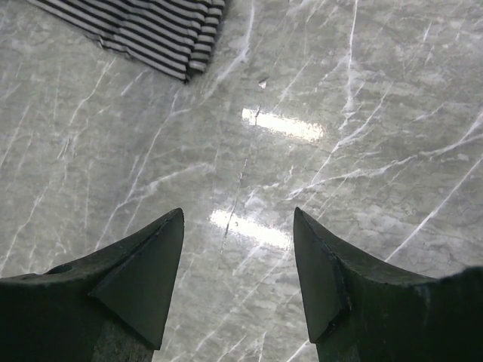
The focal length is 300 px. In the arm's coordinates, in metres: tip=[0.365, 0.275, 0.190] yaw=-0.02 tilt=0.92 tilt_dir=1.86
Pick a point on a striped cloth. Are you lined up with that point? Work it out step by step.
Striped cloth: at (168, 34)
Spot straight below the gripper: (305, 194)
Gap right in the image ≈ -0.144 m
Gap up in the image ≈ 0.175 m
Image right, in the arm's axes = (cos(yaw), sin(yaw)) = (cos(-0.02), sin(-0.02)) = (1.000, -0.020)
Image up, in the arm's axes = (-sin(yaw), cos(yaw)) = (0.020, 1.000)
Move = gap right × image right + gap up × image up = -0.144 × (1.000, -0.020) + 0.175 × (0.020, 1.000) = (-0.140, 0.178) m
Target = tip + move = (0.365, 0.275) + (-0.140, 0.178) = (0.225, 0.453) m
Distance to move = √((-0.140)² + 0.178²) = 0.226 m
Lined up (within 0.02 m)? 0.226 ≥ 0.02, so no
